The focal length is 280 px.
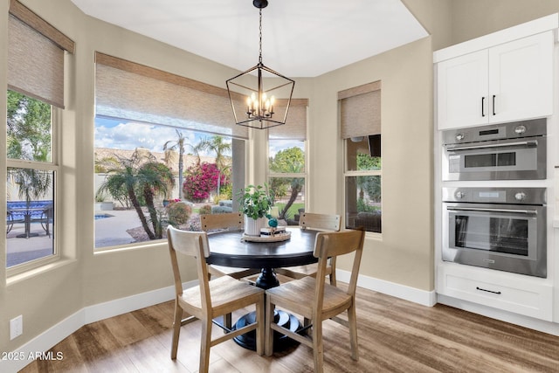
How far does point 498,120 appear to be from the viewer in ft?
8.12

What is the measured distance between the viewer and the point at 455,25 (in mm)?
3150

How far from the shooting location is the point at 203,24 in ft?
8.54

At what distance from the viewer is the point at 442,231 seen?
282cm

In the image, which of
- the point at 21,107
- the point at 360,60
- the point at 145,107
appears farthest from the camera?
the point at 360,60

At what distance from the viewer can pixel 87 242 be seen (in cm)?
244

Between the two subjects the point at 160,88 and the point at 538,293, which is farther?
the point at 160,88

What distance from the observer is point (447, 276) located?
109 inches

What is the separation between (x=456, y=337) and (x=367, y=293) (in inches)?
40.0

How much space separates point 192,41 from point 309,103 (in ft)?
5.35

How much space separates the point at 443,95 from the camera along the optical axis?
2801 mm

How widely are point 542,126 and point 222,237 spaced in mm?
2744

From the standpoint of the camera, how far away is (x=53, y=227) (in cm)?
229

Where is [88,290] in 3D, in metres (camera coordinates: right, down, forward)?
(-1.64, 0.89, 2.43)

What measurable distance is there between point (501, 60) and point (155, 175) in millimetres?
3418

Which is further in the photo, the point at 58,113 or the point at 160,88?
the point at 160,88

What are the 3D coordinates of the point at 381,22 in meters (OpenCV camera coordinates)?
(0.93, -1.50, 2.59)

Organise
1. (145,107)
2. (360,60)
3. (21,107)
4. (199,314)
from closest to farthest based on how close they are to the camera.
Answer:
(199,314) < (21,107) < (145,107) < (360,60)

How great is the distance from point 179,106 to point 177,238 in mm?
1842

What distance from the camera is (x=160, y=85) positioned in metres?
2.93

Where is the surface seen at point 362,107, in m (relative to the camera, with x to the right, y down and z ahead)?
(1.00, -0.95, 3.44)

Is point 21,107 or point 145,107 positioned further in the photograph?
point 145,107

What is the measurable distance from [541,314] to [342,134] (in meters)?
2.52
